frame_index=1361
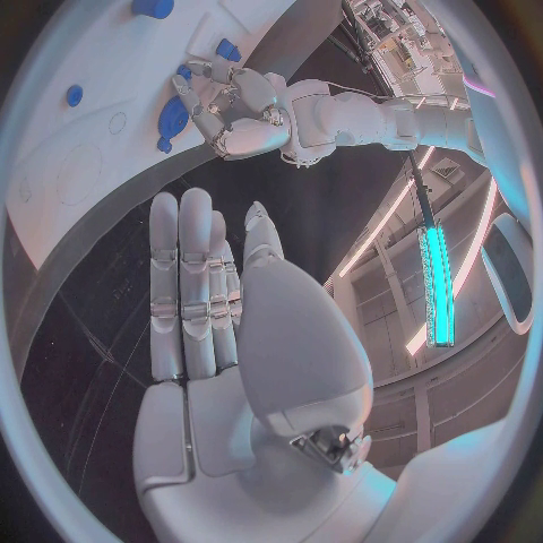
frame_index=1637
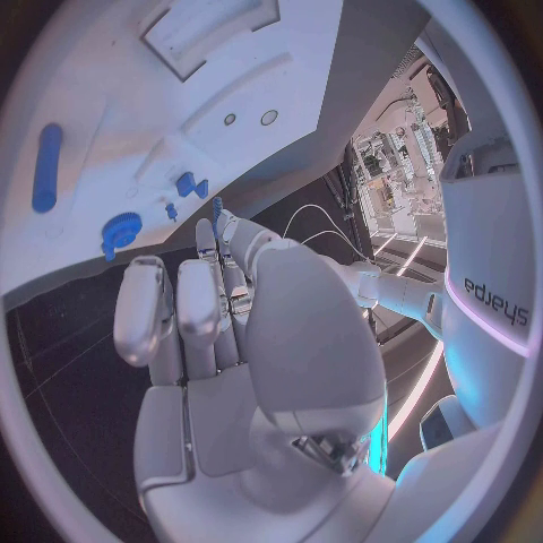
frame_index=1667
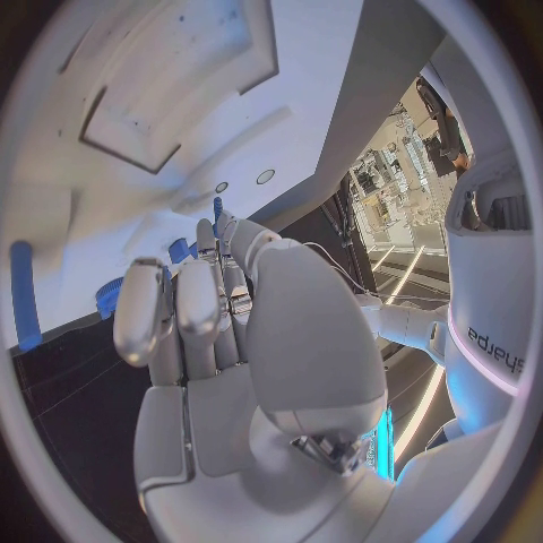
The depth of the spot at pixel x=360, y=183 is 2.677 m.
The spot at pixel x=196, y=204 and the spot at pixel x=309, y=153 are 0.138 m apart.
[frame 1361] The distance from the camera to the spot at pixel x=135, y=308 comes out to 0.533 m.
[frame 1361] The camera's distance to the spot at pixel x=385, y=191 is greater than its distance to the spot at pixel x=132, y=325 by 0.431 m.
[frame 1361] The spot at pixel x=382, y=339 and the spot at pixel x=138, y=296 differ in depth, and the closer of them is the spot at pixel x=138, y=296.
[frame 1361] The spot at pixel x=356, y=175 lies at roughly 0.872 m from the camera.
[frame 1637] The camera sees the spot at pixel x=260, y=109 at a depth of 0.128 m.
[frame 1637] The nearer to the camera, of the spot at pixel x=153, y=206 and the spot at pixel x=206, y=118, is the spot at pixel x=206, y=118.
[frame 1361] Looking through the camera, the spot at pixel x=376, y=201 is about 0.982 m away.
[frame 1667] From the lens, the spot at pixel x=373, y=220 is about 2.678 m away.
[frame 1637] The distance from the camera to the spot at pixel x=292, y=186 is 0.518 m.
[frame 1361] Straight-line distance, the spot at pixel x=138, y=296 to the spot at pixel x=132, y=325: 0.108 m.
